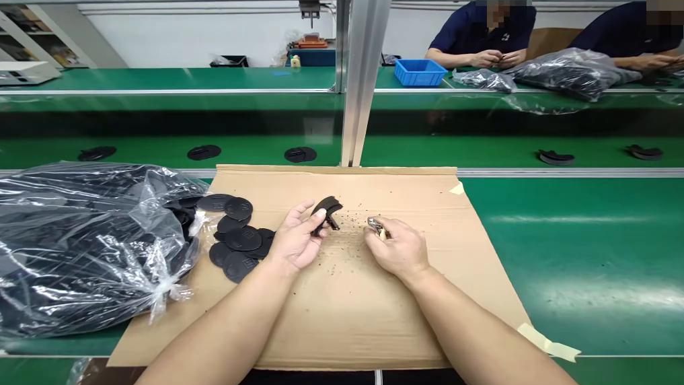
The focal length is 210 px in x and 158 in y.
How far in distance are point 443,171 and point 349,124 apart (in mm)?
271

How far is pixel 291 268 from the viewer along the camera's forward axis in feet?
0.926

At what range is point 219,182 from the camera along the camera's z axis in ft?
1.485

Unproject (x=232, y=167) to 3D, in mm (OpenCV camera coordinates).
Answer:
(-260, -77, 482)

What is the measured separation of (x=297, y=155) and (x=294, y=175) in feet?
0.335

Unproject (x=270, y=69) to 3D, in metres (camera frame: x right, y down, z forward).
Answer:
(-0.832, -1.867, 2.360)

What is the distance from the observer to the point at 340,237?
39.3cm

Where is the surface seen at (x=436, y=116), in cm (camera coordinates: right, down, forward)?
(69.4, -75.1, 161.9)

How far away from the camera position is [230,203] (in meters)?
0.423

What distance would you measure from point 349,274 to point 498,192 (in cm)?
40.3

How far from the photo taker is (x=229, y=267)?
327mm

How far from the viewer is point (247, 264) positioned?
33.6 cm

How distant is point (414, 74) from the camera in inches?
36.35

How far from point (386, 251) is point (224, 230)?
0.290 metres

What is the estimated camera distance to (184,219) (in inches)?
14.45

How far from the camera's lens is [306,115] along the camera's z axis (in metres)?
1.525
